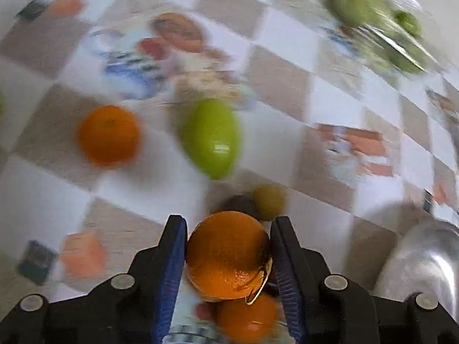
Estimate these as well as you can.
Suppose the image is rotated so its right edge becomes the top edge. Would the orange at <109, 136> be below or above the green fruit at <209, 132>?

below

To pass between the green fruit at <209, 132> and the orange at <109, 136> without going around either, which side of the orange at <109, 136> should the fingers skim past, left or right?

right

